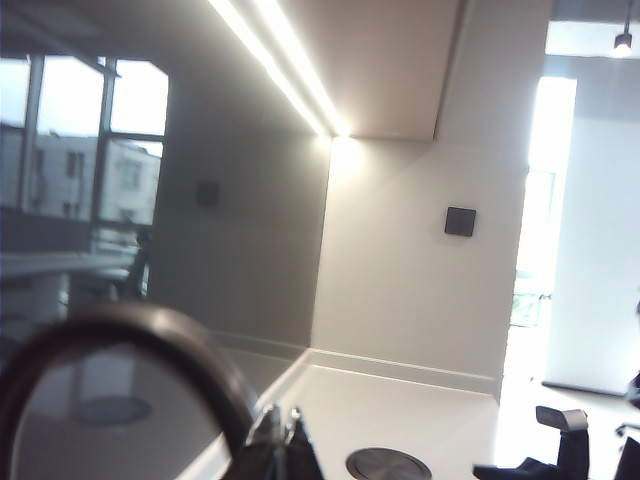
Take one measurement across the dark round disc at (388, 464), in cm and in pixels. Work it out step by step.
True span: about 15.9 cm
Edges: (346, 464), (424, 464)
Apparent span = 424 - 346 = 78 px
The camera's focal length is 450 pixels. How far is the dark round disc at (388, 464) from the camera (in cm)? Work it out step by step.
Distance = focal length * true span / apparent span = 450 * 15.9 / 78 = 91.7 cm
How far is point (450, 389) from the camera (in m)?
1.382
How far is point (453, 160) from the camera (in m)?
1.385
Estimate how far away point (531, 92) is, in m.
1.314
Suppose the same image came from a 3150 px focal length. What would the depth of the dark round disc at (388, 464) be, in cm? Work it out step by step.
Distance = focal length * true span / apparent span = 3150 * 15.9 / 78 = 642.1 cm
